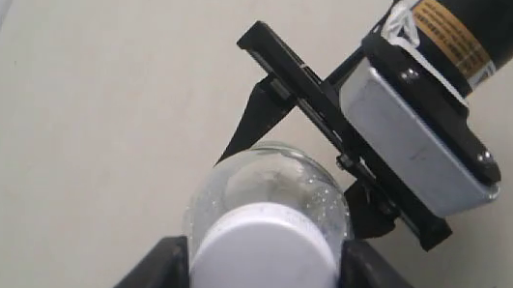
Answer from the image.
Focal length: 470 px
Q: The label and the cap: which of them is farther from the lens?
A: The label, by depth.
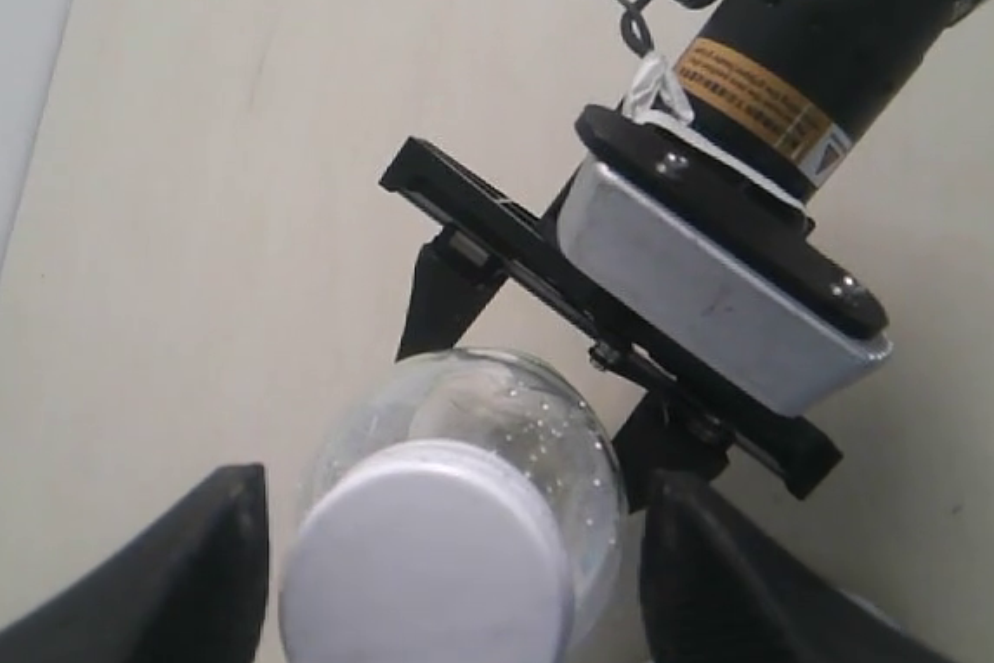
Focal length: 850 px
Q: The label @ column 719, row 73 and the cap: which of them is farther from the lens?
A: The label, by depth.
